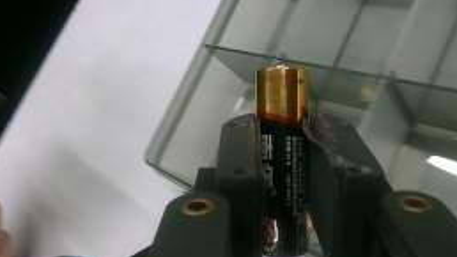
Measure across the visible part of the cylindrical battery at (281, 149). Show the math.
Real span ~ 4.7 cm
Edge pixels: (281, 66), (281, 256)
Span in pixels = 256 - 66 = 190 px
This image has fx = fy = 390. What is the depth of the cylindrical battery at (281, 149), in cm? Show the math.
Depth = focal length * real span / span in pixels = 390 * 4.7 / 190 = 9.6 cm
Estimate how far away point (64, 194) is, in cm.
29.4
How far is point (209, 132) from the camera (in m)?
0.209
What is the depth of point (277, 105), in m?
0.090
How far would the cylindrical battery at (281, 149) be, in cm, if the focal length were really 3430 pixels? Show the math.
Depth = focal length * real span / span in pixels = 3430 * 4.7 / 190 = 84.8 cm
